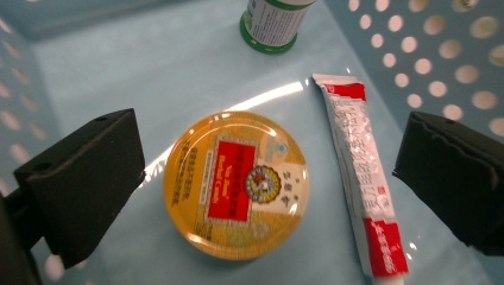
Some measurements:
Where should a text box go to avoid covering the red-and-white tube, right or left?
left
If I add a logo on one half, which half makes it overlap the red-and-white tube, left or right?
right
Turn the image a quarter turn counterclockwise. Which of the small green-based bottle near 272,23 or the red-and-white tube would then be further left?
the small green-based bottle
